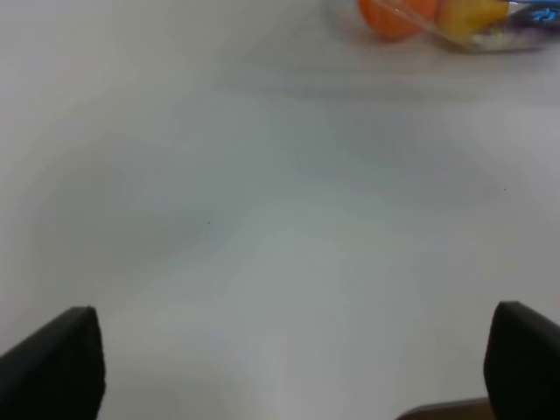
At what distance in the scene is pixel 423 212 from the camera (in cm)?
46.0

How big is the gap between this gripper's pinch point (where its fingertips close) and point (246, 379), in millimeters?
269

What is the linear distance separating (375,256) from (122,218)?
0.21 m

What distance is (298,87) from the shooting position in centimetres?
53.2

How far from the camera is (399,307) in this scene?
0.41m

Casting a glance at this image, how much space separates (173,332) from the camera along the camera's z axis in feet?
1.30

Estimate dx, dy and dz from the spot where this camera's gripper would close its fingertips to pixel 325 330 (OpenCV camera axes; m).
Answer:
(0.027, 0.058, 0.275)

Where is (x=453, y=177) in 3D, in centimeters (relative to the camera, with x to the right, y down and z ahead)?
(15.2, -3.3, 48.0)

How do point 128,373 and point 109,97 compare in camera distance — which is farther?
point 109,97

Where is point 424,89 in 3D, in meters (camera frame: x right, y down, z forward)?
(0.140, -0.124, 0.536)

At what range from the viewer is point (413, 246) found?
0.44 metres

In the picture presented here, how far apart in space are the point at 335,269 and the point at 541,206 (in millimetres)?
194

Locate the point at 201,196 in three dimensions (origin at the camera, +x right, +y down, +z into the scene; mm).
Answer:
(-73, -15, 463)

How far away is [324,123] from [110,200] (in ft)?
0.68

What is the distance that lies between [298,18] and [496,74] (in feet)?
0.72

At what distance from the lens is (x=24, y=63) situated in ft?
1.79

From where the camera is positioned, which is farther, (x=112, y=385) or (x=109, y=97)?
(x=109, y=97)

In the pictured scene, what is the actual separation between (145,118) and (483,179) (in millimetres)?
318

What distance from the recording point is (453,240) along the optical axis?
44.5 cm

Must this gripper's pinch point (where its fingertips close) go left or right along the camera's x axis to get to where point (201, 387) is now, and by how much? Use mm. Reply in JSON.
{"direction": "left", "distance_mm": 61}

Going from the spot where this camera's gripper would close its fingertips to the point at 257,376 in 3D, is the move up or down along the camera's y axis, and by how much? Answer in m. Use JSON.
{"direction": "down", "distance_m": 0.086}

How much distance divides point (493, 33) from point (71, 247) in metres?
0.43

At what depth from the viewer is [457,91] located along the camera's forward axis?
536 millimetres

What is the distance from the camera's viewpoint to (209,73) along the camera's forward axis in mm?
542
